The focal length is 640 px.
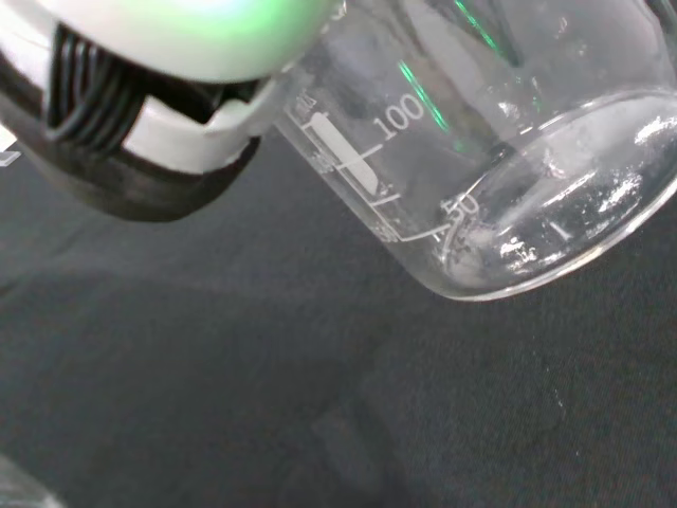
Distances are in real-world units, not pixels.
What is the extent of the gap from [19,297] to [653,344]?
0.325 metres

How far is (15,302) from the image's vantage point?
0.367m

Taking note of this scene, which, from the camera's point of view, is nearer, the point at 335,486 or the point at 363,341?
the point at 335,486

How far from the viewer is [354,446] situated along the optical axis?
0.679 feet

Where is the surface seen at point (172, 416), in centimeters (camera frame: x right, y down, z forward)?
(-6.5, 6.2, 24.9)

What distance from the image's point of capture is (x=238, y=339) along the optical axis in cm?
26.8

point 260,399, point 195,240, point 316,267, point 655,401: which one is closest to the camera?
point 655,401

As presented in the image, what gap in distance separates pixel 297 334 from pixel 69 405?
10.7 centimetres

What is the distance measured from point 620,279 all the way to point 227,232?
0.634 ft

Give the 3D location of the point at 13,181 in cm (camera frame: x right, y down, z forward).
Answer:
(-25.9, -5.8, 51.4)

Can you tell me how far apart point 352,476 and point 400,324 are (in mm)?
61

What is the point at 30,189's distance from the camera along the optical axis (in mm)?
487

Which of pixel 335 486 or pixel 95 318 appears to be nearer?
pixel 335 486

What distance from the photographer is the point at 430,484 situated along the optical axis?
0.188 metres

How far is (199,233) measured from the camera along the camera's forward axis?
1.131 ft

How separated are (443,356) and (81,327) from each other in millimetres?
192

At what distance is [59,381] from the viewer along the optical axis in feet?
0.966

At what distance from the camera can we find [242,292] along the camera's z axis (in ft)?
0.955

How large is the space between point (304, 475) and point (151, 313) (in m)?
0.134

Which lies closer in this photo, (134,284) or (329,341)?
(329,341)

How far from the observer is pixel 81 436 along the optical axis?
26.1 centimetres

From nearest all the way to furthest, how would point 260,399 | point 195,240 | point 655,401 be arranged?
point 655,401 < point 260,399 < point 195,240

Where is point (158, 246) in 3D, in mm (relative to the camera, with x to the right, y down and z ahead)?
(-100, -5, 352)
